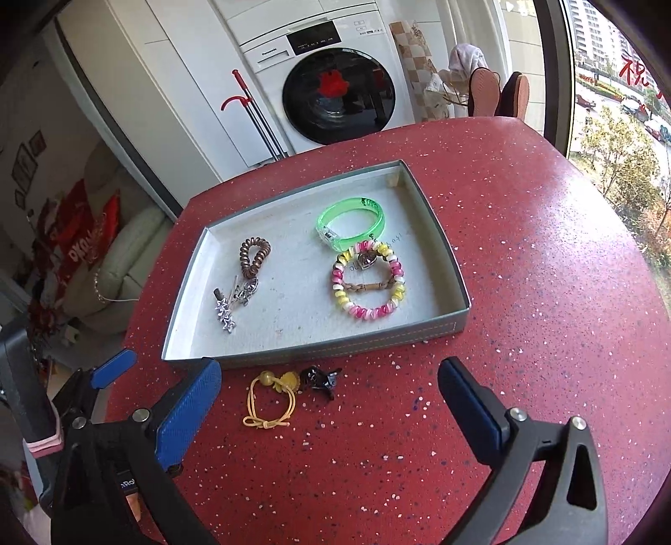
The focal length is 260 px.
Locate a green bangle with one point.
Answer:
[350, 224]

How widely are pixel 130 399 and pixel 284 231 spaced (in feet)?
1.081

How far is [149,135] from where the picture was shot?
0.704m

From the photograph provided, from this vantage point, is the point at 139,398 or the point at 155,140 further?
the point at 155,140

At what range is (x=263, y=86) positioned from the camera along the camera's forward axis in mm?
840

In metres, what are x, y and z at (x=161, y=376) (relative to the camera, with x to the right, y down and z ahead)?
(-0.211, 0.114, 0.262)

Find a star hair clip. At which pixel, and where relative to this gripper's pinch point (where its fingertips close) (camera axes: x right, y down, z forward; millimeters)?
(224, 315), offset (-114, -5, 134)

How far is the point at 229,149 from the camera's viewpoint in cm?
104.9

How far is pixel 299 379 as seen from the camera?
0.200 metres

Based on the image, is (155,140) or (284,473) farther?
(155,140)

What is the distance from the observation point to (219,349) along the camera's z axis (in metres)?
0.250

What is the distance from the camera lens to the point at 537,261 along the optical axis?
18.3 cm

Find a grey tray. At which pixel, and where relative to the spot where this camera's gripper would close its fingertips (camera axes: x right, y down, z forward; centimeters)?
(335,348), offset (0.4, 0.9, 5.7)

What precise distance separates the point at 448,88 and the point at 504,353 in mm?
936

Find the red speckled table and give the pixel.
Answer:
(544, 272)

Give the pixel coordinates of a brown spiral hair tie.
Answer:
(253, 257)

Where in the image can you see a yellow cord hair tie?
(270, 398)

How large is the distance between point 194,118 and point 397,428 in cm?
116.7

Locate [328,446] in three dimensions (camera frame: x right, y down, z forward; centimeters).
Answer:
(0.0, 11.9, 16.6)

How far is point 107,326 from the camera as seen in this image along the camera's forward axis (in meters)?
1.050

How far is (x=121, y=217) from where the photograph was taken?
1.090 m

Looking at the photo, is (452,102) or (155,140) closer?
(452,102)
